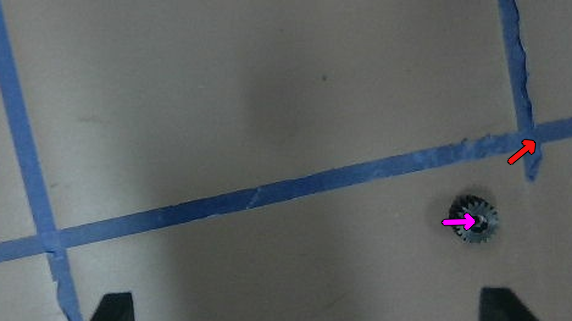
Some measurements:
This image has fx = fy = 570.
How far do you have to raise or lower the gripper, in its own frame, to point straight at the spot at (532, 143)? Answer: 0.022 meters up
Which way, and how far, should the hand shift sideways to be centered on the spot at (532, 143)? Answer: 0.121 meters to the right
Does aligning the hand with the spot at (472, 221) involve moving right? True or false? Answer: true
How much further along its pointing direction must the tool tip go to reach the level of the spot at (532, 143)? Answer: 0.123 meters
